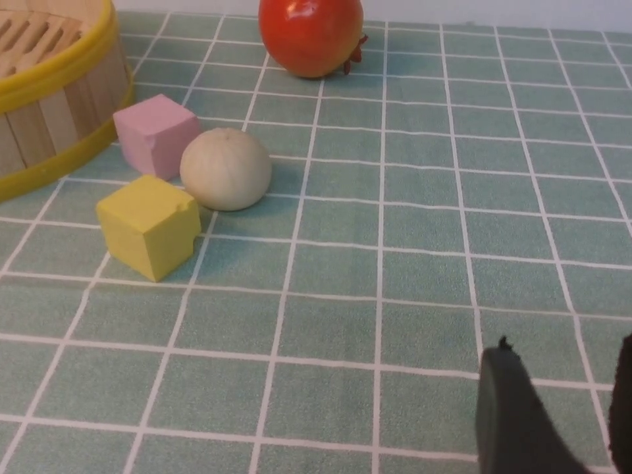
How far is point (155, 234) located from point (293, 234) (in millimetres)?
80

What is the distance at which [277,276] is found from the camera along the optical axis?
31.6cm

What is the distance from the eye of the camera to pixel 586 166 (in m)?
0.392

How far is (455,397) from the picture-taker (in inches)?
10.35

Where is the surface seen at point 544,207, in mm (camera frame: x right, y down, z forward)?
(138, -18, 360)

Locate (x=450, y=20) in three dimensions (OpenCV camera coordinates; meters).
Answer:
(0.124, -0.199, 0.553)

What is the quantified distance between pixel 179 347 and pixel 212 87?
0.806 feet

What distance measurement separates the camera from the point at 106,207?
0.301m

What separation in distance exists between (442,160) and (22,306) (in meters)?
0.262

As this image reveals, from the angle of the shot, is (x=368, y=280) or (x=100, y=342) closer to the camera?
(x=100, y=342)

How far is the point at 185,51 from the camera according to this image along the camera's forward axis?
0.505 m

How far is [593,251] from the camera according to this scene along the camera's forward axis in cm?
33.2

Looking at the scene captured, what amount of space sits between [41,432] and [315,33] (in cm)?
30.7

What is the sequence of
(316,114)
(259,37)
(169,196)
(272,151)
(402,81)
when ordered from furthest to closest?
(259,37) → (402,81) → (316,114) → (272,151) → (169,196)

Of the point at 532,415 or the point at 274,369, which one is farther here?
the point at 274,369

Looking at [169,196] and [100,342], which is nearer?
[100,342]

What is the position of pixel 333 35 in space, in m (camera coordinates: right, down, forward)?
(0.013, -0.143, 0.429)

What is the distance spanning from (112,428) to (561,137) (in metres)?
0.340

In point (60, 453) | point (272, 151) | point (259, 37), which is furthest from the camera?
point (259, 37)

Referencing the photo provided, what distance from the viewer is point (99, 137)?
39.1cm

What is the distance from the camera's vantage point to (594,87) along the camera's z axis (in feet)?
1.542

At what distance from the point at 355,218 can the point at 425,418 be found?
0.133 m

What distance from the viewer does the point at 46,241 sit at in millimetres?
334
